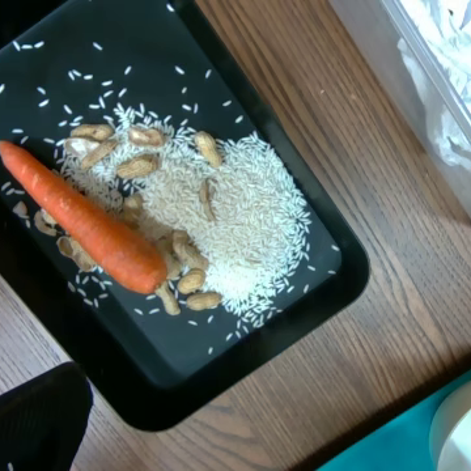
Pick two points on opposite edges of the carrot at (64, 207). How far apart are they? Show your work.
Actual size ≈ 12.8 cm
Endpoints: (1, 157), (159, 283)
Size in pixels = sqrt((159 - 1)^2 + (283 - 157)^2) = 202 px
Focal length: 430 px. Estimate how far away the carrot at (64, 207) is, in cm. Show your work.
Distance from the camera = focal length * actual size / size in pixels = 430 * 12.8 / 202 = 27.2 cm
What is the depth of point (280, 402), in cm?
31.8
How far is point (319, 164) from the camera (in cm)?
29.6
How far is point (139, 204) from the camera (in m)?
0.28
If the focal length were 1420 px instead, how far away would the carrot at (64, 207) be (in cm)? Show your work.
Distance from the camera = focal length * actual size / size in pixels = 1420 * 12.8 / 202 = 90.0 cm
